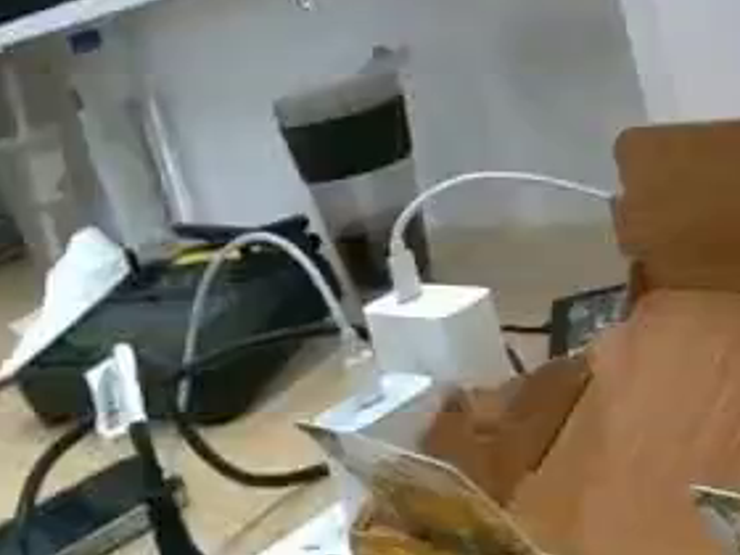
Length of the straight line joining the point at <117, 321> and the point at <191, 336> in inches?
Just about 3.7 inches.
The point at <289, 463> or the point at <191, 336>: which one is farther away from the camera?
The point at <191, 336>.
What's the camera's distance to the point at <289, 281> in inches?
Close to 27.6 inches.
Camera-to-point at <210, 331> range in inches?
27.0 inches.
Tell me how far into the scene the point at <117, 321> sits, measured from the camera. Give it in inches.
Looks like 29.4 inches.
Find the depth of the point at <204, 294>. Give it in inches.
28.0 inches, roughly.
